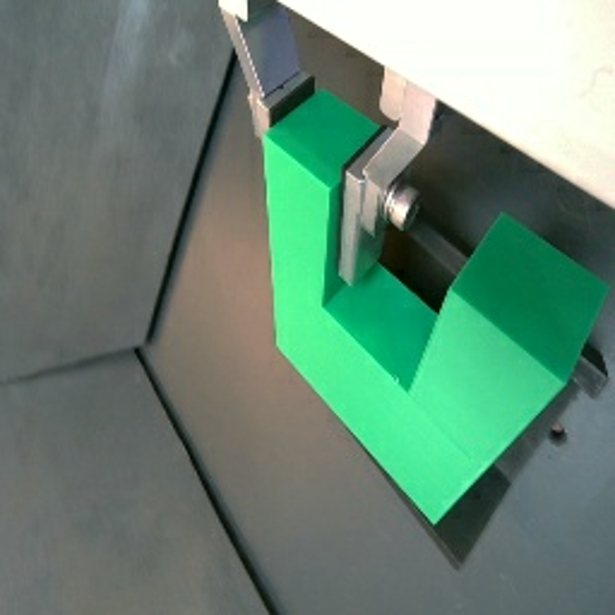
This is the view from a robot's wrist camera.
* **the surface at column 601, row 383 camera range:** 120 mm
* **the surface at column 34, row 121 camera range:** 290 mm
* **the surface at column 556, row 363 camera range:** 86 mm
